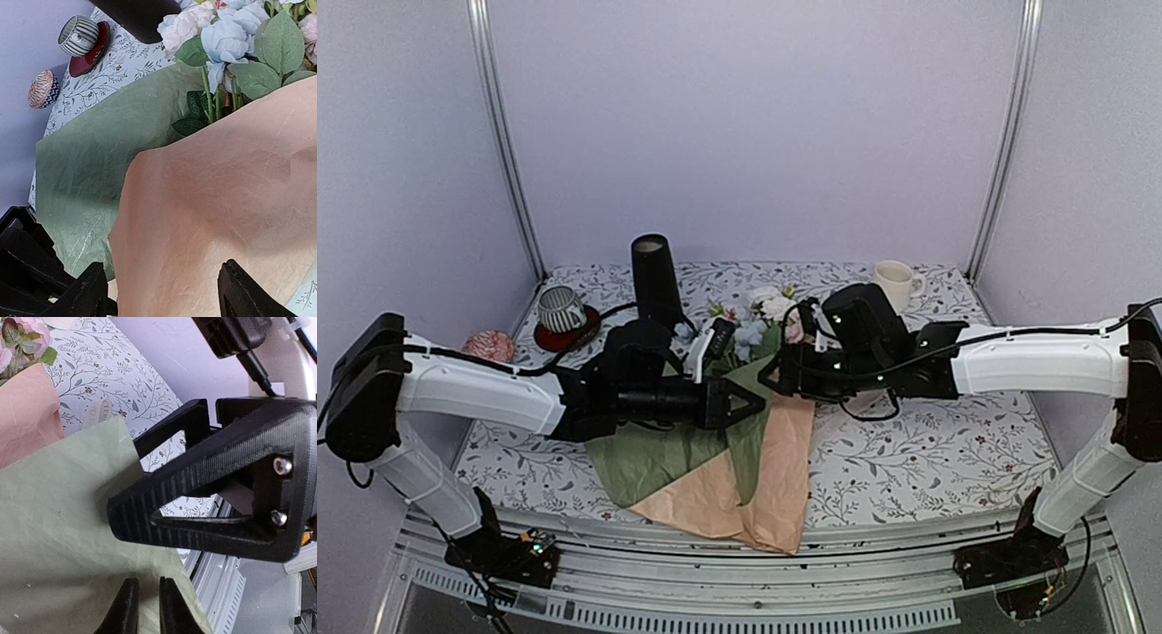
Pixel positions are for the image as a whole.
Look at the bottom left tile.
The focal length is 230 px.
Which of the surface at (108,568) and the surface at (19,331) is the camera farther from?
It's the surface at (19,331).

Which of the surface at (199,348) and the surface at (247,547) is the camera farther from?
It's the surface at (199,348).

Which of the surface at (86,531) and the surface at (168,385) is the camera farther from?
It's the surface at (168,385).

